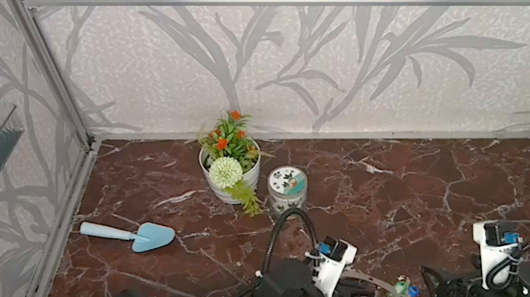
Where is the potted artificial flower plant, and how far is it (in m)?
(228, 158), 0.989 m
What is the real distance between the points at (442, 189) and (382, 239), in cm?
20.8
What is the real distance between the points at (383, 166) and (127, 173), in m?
0.616
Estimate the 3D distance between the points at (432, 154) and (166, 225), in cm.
65.9
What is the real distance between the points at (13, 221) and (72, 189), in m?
0.218
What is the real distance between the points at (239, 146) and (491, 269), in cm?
55.9
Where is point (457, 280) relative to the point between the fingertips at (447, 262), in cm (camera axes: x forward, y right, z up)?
-9.6, -1.4, -0.8
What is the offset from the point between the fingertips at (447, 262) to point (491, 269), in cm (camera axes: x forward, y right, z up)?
-12.3, 2.2, 1.2
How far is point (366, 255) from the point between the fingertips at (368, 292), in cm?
18.4
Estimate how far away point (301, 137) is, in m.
1.264
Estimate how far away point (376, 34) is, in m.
1.071
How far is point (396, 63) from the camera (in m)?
1.133
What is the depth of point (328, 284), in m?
0.773
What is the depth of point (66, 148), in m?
1.217
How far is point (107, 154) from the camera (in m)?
1.214
